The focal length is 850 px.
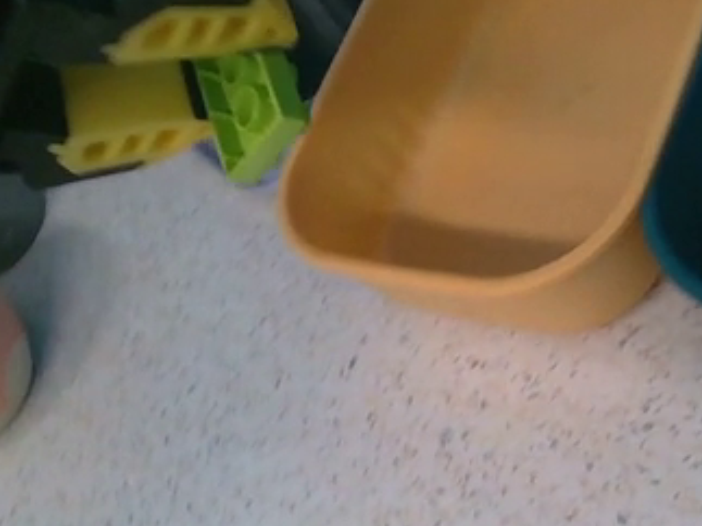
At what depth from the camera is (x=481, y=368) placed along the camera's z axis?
13.69 inches

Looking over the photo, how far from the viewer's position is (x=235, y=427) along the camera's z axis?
1.336ft

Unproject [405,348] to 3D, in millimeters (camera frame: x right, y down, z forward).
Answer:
(24, 38, 374)

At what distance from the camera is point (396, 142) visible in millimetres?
415

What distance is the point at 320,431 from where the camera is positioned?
14.89 inches

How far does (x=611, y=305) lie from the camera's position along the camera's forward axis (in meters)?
0.302

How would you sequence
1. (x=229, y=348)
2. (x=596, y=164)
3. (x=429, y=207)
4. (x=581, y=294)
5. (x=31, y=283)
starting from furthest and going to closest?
(x=31, y=283), (x=229, y=348), (x=429, y=207), (x=596, y=164), (x=581, y=294)

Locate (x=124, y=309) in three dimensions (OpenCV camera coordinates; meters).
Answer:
(-0.124, 0.027, 0.493)

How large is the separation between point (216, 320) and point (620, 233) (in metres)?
0.243

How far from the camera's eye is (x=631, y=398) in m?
0.305

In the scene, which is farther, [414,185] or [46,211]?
[46,211]

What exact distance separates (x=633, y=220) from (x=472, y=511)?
12.9 cm

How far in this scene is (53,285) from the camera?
0.542m

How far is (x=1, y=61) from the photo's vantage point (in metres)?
0.203

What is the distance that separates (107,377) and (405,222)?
0.619 feet

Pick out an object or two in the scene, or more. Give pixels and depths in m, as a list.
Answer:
- orange-yellow container [533,46]: 0.413 m

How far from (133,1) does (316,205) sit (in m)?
0.180

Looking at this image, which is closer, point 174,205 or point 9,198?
point 174,205
